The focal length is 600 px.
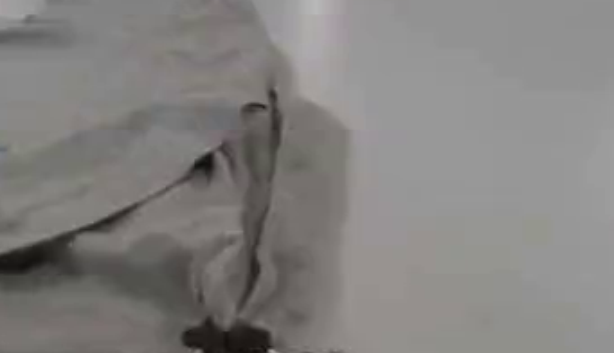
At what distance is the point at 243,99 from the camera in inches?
15.11

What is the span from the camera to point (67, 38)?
459mm

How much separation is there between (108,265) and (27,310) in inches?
1.57

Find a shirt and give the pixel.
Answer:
[225, 278]

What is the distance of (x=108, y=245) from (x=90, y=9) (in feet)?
1.028

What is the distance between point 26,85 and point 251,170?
7.57 inches

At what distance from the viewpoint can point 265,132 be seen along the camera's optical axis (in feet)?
1.176

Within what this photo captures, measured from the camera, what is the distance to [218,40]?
46.3 cm

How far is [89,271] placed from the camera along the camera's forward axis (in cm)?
25.9

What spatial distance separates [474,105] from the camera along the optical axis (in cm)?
41.6

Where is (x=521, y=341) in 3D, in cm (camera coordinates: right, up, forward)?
(9.0, -7.1, 26.8)

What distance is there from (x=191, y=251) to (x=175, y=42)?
249mm

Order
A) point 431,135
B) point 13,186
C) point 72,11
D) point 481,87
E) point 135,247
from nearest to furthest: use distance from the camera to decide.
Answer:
point 135,247
point 13,186
point 431,135
point 481,87
point 72,11

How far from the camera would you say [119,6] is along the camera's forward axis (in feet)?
1.674

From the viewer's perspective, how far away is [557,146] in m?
0.383

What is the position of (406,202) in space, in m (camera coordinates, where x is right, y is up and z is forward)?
(0.052, -0.015, 0.335)

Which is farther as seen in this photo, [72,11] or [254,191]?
[72,11]

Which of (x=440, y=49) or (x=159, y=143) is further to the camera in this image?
(x=440, y=49)
